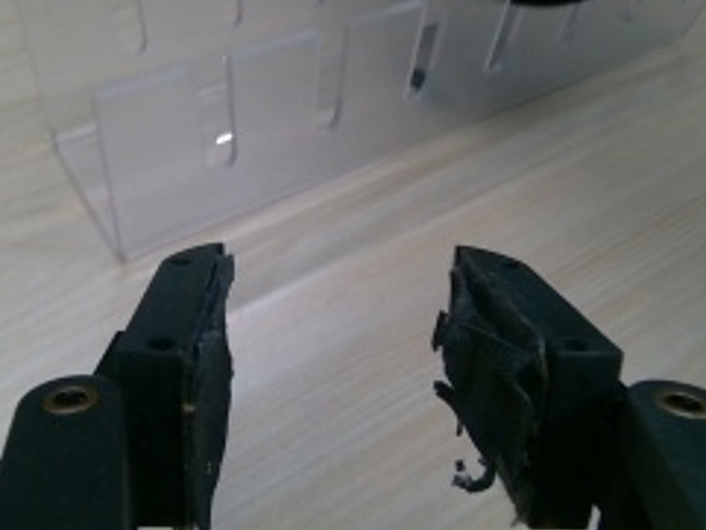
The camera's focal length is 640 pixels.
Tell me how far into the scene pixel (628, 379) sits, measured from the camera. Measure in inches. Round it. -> ~9 in.
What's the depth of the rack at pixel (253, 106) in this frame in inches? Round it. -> ~7 in.
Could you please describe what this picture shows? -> Two worn gripper fingers reach over a pale wood-grain surface, with a clear plastic slotted structure standing behind them.
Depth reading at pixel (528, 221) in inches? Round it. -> ~10 in.
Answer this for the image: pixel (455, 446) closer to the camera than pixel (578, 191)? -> Yes.
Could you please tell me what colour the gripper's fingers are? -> The gripper's fingers are black.
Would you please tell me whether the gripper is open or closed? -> The gripper is open.
